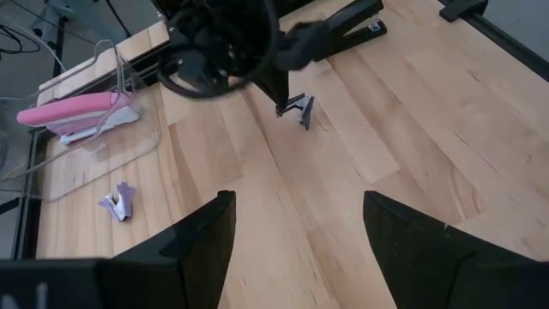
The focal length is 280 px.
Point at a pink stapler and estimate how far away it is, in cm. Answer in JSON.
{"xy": [69, 116], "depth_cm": 44.8}
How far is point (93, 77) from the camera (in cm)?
58.0
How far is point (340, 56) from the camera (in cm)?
43.0
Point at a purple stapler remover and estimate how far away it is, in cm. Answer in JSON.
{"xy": [118, 207], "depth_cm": 39.8}
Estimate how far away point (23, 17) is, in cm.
254.0
